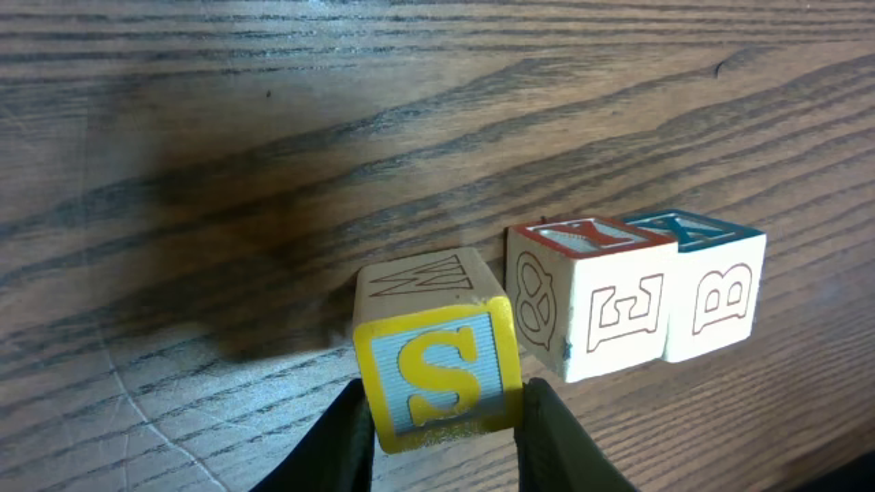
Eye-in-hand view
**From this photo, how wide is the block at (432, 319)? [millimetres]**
29 mm.

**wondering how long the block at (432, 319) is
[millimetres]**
41 mm.

